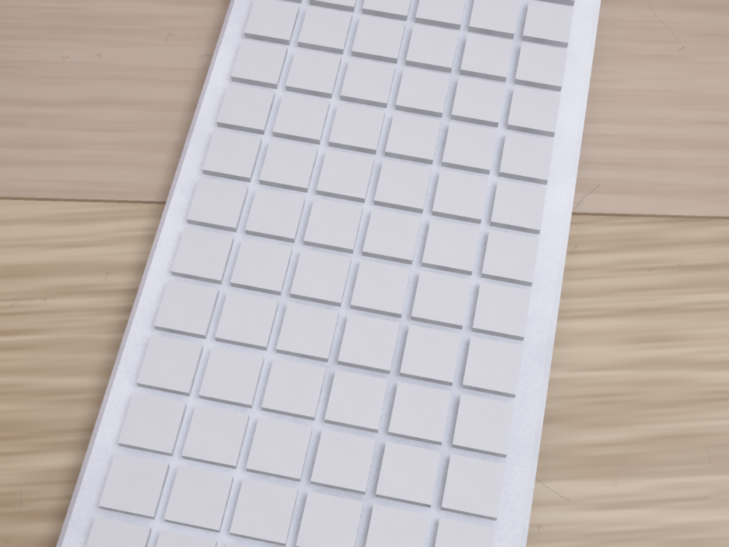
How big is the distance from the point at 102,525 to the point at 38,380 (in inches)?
2.42

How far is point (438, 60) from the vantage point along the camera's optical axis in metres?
0.408

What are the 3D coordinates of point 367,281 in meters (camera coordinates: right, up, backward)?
(0.001, -0.003, -0.369)

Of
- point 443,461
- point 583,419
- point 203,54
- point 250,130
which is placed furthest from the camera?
point 203,54

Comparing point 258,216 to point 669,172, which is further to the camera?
point 669,172

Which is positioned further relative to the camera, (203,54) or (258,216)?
(203,54)

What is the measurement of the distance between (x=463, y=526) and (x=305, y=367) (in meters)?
0.066

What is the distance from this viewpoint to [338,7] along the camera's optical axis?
420 mm

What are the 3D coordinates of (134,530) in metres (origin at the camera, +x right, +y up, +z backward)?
(-0.064, -0.072, -0.332)

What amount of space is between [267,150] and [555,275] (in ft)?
0.335

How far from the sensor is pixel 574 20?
421mm

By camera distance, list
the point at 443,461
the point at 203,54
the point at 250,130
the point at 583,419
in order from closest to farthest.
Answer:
the point at 443,461 < the point at 583,419 < the point at 250,130 < the point at 203,54

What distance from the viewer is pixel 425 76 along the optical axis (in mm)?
405

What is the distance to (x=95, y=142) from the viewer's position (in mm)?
410

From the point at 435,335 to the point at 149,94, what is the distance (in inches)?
5.54

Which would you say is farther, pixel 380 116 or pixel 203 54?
pixel 203 54

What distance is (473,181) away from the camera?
386 millimetres

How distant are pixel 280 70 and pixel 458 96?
6.1 centimetres

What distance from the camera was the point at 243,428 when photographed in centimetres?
34.6

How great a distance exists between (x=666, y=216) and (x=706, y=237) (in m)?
0.015

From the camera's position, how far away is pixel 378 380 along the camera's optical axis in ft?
1.160

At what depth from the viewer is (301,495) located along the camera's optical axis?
0.340 metres

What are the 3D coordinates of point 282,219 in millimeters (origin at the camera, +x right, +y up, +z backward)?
(-26, 17, -378)
